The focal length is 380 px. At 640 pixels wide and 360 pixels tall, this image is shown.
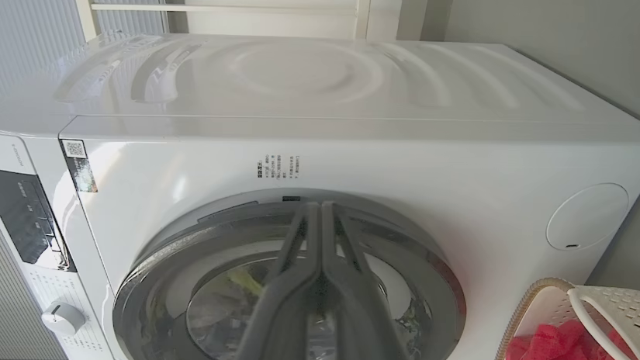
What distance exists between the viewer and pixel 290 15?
1.064 metres

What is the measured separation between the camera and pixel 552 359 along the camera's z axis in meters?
0.428

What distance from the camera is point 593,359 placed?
41.9 centimetres

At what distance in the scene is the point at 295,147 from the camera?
36.1cm

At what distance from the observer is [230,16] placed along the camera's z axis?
105.6 centimetres

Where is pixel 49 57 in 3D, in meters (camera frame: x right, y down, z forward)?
(-0.808, -0.365, 1.069)

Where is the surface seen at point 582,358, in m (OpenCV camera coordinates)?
(0.274, 0.186, 0.411)

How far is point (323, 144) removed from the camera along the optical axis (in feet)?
1.183

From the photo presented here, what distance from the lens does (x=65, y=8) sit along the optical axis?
100.4cm

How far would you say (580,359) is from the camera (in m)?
0.410

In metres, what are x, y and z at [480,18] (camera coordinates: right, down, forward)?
(0.350, -0.352, 0.812)

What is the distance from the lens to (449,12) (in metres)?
0.953
